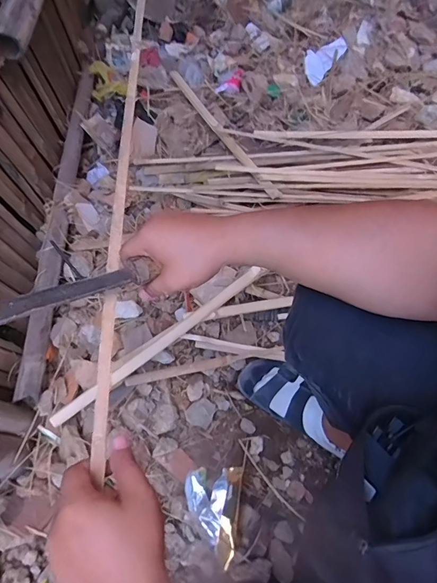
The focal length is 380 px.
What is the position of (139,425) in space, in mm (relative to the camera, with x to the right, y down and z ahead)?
(-148, 251, 719)

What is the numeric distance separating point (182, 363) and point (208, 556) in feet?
1.093

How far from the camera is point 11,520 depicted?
63.0 centimetres

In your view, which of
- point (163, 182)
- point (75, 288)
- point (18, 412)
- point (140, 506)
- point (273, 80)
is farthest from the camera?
point (273, 80)

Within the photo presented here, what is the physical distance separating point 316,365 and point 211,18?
1.181 m

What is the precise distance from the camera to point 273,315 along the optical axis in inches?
32.29

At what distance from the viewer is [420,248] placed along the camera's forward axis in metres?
0.338

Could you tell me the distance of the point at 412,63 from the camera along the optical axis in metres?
1.060

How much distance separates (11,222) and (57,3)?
69.7 cm

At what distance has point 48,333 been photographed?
73.7 centimetres

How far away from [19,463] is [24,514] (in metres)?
0.081

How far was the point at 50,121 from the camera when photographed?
37.12 inches

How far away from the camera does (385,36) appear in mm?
1101

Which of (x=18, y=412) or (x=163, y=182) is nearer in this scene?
(x=18, y=412)

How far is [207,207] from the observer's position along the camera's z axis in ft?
2.860

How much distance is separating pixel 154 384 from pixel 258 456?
240mm

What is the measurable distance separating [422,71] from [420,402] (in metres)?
1.041

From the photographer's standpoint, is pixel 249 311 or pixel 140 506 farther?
pixel 249 311

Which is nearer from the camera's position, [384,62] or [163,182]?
[163,182]

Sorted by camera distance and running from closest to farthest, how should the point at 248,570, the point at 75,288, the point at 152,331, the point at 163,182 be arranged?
1. the point at 75,288
2. the point at 248,570
3. the point at 152,331
4. the point at 163,182

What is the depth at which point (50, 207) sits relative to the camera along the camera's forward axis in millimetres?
864

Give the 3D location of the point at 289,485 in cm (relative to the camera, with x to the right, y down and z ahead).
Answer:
(12.8, 35.1, 69.2)

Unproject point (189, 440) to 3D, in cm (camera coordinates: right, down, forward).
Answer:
(-5.6, 28.5, 72.9)
